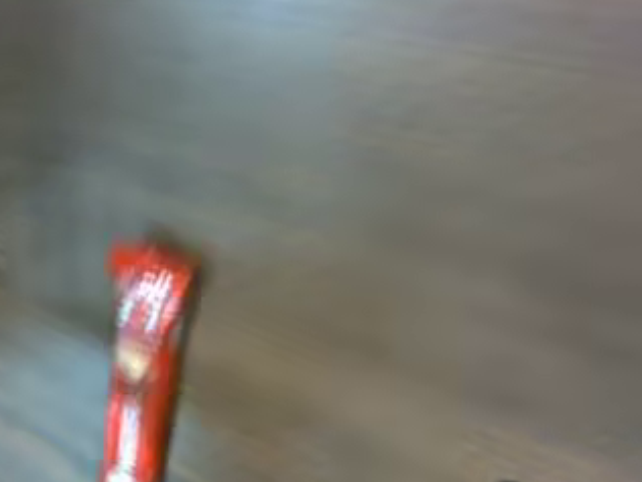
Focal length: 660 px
how far away is point (496, 297) from the bar located at (141, 379)
a. 24 centimetres
b. 14 centimetres
b. 14 centimetres

how far away is point (555, 208) from point (447, 1)
a. 6 centimetres
b. 38 centimetres
c. 21 centimetres
d. 11 centimetres
a. 6 centimetres

how far away is point (143, 458) from point (437, 354)
a. 14 centimetres
b. 9 centimetres
a. 14 centimetres

quick q: point (437, 354) under 30 centimetres from the cam?
a. Yes
b. No
a. Yes

Depth of point (447, 1) from the viewer?
a. 10 centimetres
b. 6 centimetres
c. 18 centimetres
d. 3 centimetres
c. 18 centimetres

